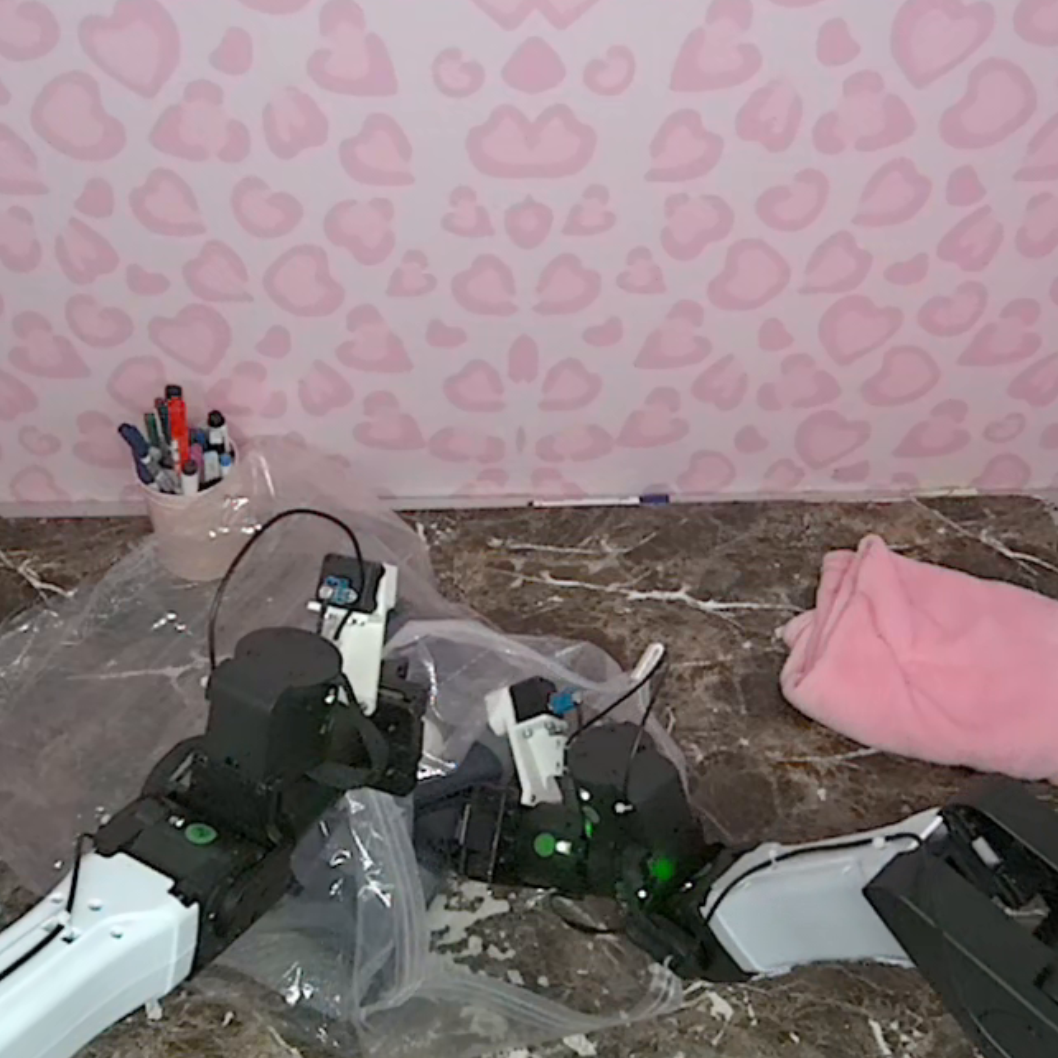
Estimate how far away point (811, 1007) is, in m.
0.91
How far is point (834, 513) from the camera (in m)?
1.23
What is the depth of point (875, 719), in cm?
102.9
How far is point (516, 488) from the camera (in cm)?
126.4
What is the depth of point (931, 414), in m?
1.20
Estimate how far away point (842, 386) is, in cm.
117.2
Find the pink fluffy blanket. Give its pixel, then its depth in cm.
(920, 660), 106.2 cm
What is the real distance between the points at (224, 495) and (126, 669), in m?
0.18
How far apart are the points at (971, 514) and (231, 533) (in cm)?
72.8
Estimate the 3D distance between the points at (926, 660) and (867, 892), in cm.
55.0
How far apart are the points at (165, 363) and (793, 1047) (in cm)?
79.4
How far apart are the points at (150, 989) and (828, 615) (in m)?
0.72
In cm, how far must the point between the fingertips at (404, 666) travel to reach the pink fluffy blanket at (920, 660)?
48.8
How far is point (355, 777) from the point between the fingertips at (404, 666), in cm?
16.7
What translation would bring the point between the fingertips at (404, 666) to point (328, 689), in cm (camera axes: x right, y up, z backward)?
-3.0, -0.3, 20.2
